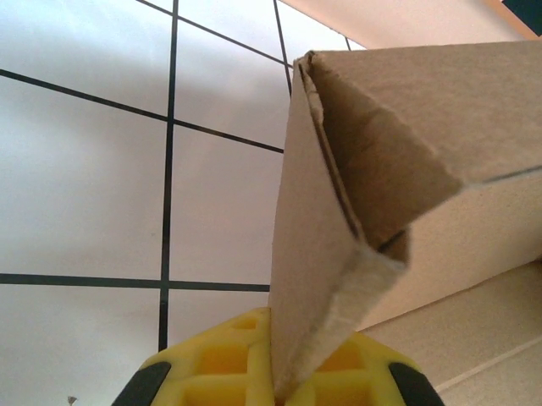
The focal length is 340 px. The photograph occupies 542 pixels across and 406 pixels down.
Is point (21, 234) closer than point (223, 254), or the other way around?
point (21, 234)

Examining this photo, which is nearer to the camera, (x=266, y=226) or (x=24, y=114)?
(x=24, y=114)

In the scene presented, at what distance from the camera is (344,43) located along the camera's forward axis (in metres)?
0.380

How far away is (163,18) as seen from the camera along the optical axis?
0.239 metres

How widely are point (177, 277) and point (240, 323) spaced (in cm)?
9.0

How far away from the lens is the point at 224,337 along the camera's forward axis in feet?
0.244

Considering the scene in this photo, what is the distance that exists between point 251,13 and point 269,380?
32.2 centimetres

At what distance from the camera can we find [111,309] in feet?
0.465

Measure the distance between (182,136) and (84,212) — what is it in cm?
7.4

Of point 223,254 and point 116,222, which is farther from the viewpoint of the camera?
point 223,254

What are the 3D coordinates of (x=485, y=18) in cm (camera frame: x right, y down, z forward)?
(27.7, -24.0, 42.5)

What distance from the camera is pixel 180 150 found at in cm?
19.7

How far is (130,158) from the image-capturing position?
178mm

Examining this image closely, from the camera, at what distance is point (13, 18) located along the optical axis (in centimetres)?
17.7

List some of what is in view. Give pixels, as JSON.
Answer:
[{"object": "raised cardboard wall", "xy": [310, 254]}]

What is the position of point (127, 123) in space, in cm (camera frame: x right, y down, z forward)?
(-7.9, -4.6, 18.6)

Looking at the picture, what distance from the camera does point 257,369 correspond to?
6.3 cm

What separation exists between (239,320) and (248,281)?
101mm
